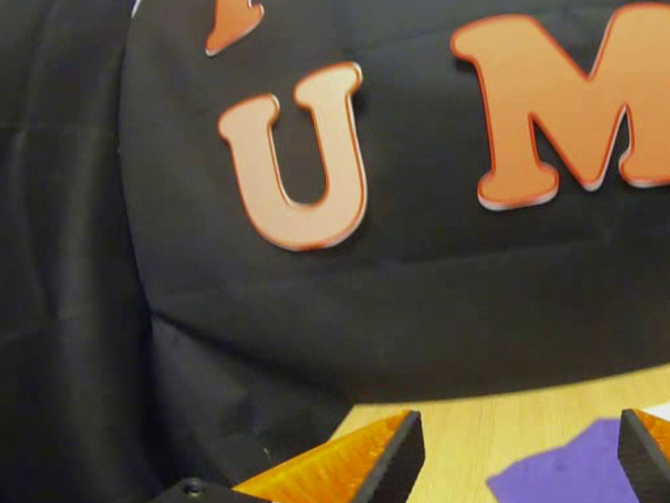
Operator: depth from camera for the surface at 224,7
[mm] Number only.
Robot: 768
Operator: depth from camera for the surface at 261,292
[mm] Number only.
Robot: 856
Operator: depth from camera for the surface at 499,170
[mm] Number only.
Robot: 575
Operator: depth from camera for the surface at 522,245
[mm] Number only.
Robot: 603
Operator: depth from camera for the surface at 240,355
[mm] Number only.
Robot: 939
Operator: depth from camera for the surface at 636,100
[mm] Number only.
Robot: 447
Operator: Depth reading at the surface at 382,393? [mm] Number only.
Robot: 827
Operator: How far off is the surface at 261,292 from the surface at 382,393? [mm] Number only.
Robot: 336
